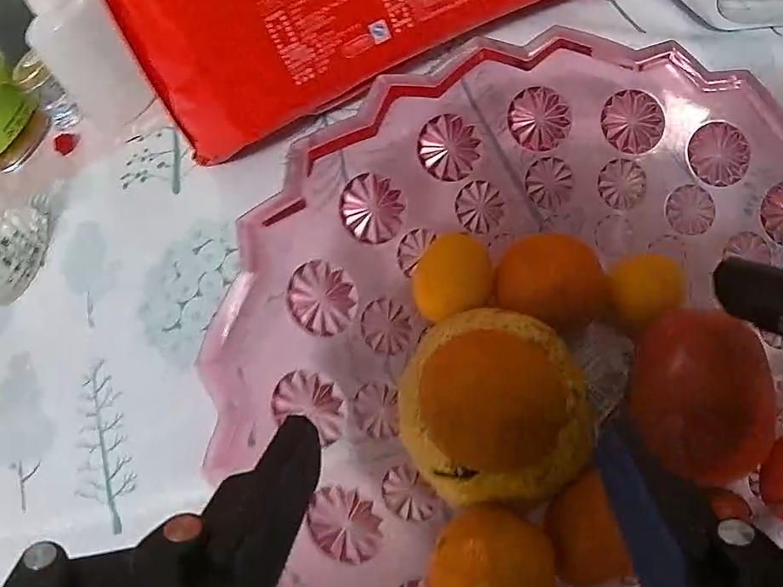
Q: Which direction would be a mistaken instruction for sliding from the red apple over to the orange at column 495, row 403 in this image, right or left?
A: right
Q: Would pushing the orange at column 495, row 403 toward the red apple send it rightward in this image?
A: yes
